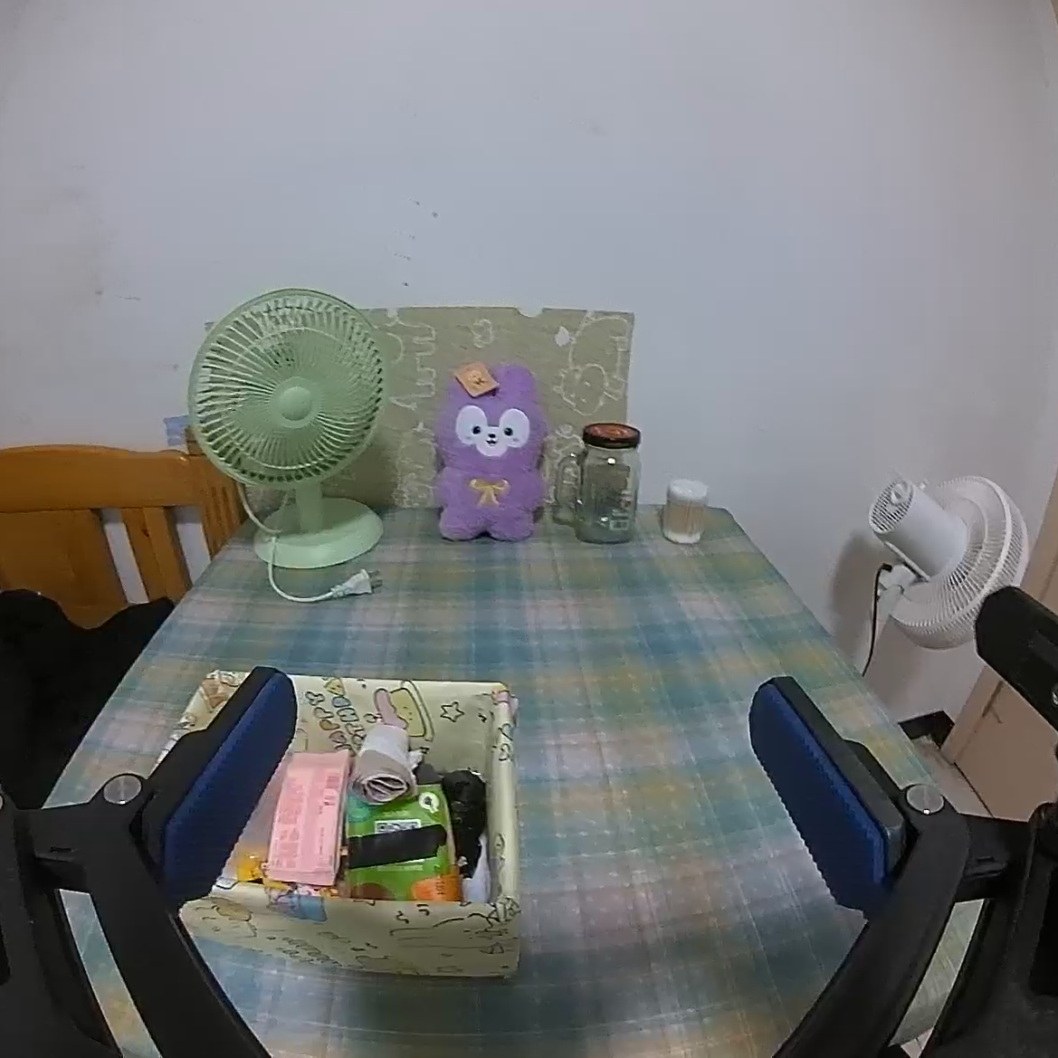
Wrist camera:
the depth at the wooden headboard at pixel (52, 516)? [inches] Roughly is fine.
About 28 inches.
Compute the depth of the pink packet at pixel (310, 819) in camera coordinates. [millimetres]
260 millimetres or so.
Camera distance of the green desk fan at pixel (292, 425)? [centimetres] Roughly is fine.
About 52 centimetres from the camera.
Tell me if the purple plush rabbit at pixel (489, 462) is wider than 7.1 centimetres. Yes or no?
Yes
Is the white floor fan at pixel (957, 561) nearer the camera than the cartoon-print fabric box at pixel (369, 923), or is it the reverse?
The cartoon-print fabric box is closer to the camera.
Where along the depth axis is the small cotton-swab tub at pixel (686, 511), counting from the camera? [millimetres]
Close to 691 millimetres.
